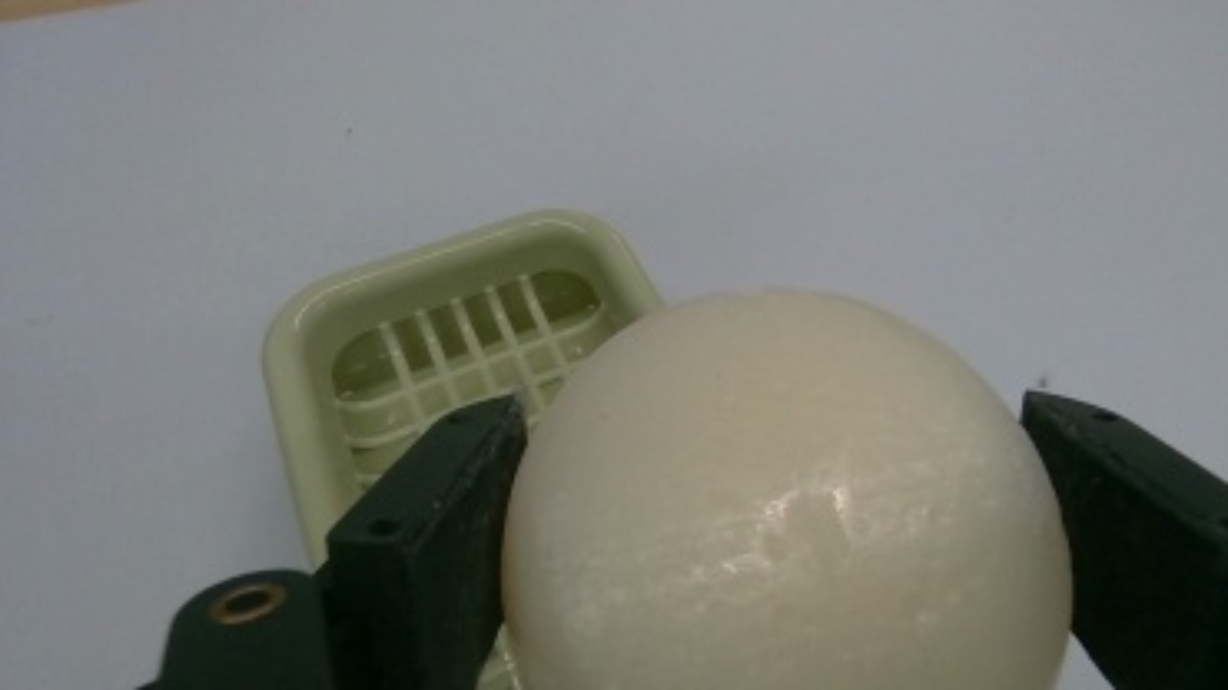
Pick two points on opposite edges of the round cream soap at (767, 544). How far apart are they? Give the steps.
Real size ≈ 6.1 cm
Edges: (506, 544), (1063, 544)
Apparent size = 1063 - 506 = 557 px
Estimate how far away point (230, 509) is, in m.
0.169
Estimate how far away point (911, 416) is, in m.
0.078
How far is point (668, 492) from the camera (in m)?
0.073
